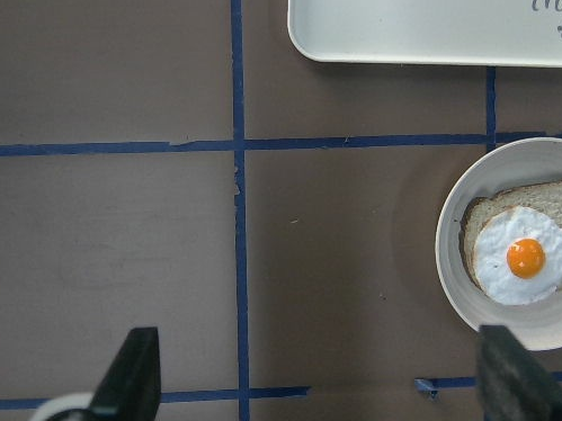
Question: Say whether the fried egg is less than 0.2 meters from the pincer tips.
A: No
B: Yes
Answer: A

